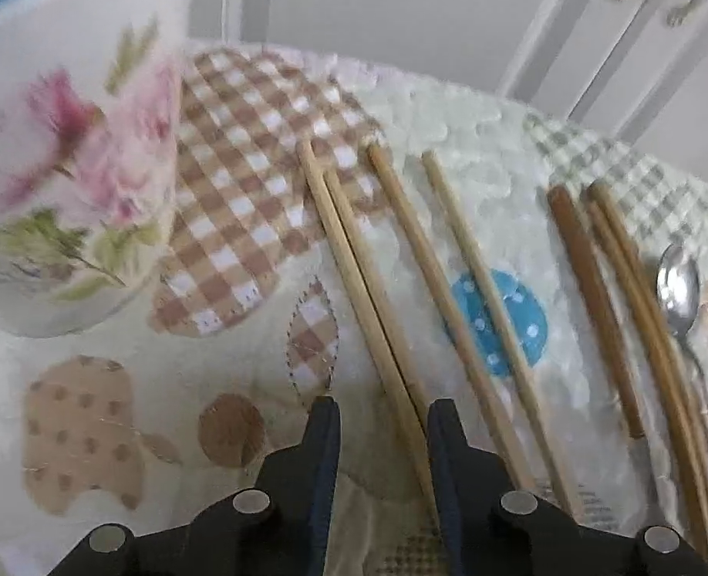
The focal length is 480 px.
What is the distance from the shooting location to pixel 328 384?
0.14 meters

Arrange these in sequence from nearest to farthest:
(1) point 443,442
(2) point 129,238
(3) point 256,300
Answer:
(1) point 443,442 < (2) point 129,238 < (3) point 256,300

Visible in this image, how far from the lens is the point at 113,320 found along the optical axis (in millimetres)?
139

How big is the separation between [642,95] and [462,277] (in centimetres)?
44.6

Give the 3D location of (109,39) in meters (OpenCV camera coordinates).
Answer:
(-0.043, -0.043, 0.067)

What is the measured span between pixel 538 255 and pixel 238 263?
116mm

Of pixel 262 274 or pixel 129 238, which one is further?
pixel 262 274

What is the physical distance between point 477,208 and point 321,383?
0.10m

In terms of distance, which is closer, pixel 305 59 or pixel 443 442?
pixel 443 442

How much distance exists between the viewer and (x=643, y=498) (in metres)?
0.14

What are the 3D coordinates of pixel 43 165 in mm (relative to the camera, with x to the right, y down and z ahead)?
(-59, -23, 74)

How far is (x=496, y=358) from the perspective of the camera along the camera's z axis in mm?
156

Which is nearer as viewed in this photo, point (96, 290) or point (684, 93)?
point (96, 290)

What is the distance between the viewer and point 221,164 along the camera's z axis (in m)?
0.18

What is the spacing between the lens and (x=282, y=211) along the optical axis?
169 millimetres

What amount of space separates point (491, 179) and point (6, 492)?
0.713 ft

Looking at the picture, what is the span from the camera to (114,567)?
6.0 centimetres

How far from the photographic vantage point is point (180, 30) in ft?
0.30

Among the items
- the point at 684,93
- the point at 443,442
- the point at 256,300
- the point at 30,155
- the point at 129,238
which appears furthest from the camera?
the point at 684,93

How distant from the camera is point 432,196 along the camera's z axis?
0.610 feet

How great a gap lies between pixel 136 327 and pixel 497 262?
13.1 centimetres

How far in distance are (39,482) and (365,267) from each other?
0.420ft

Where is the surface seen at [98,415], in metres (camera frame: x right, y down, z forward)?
(-0.076, 0.037, 0.123)
